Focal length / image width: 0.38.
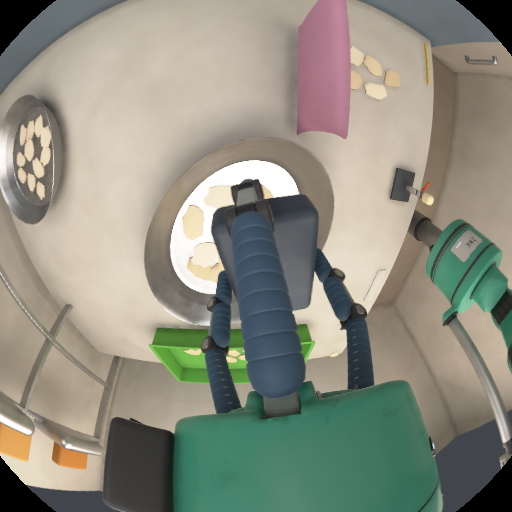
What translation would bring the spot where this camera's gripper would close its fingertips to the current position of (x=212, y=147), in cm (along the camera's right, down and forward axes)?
(-13.5, -31.0, 32.7)

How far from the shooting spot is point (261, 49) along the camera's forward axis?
1.084 feet

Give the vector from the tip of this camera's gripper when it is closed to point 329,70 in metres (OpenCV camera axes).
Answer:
(0.116, -0.306, 0.032)

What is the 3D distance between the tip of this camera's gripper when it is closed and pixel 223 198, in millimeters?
458

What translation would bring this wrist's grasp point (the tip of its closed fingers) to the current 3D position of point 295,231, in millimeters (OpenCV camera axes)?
(20, -10, -40)

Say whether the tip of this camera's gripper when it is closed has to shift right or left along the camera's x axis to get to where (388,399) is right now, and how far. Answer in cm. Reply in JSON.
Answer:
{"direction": "right", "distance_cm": 2.5}

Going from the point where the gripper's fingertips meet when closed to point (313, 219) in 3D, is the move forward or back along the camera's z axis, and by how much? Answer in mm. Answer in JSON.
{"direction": "back", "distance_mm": 45}

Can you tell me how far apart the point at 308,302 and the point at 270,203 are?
118mm

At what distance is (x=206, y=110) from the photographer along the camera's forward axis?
1.429 ft

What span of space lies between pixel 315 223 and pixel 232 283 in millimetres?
87

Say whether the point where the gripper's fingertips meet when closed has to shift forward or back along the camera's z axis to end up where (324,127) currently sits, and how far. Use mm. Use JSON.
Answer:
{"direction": "forward", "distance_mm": 125}

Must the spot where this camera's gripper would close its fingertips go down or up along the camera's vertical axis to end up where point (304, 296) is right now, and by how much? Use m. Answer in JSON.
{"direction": "down", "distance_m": 0.049}

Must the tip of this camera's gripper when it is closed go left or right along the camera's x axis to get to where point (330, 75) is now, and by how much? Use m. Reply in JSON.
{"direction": "right", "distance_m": 0.117}

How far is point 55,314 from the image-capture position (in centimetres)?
85.3

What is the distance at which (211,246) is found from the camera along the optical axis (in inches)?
26.76

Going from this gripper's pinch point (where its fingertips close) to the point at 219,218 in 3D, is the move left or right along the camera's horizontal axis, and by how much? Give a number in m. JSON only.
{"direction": "left", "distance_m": 0.034}

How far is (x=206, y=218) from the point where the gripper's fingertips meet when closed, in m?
0.498

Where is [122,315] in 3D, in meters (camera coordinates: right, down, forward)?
(-0.764, 0.341, 0.905)

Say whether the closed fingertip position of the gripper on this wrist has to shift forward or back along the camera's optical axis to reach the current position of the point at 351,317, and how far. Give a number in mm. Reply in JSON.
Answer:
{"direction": "back", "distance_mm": 52}

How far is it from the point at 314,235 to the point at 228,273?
75 millimetres
